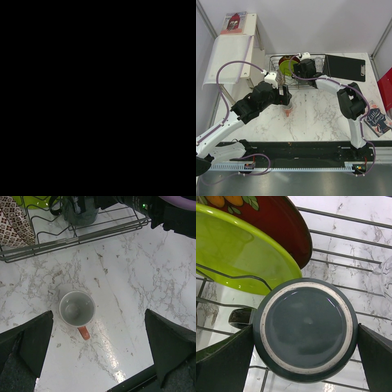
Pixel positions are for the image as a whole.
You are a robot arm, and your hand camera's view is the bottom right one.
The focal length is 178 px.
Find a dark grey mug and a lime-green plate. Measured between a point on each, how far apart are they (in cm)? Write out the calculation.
Dark grey mug: at (306, 327), depth ~ 13.1 cm
Lime-green plate: at (222, 246), depth ~ 14.6 cm
Difference across the image ~ 9.6 cm
Depth difference = 14.6 - 13.1 = 1.5 cm
Total distance = sqrt(difference across the image**2 + depth difference**2) = sqrt(9.6**2 + 1.5**2) = 9.7 cm
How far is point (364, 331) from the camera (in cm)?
13.0
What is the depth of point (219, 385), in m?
0.089
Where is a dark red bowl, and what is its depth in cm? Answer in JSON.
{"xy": [293, 227], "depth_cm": 15.3}
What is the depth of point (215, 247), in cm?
14.9
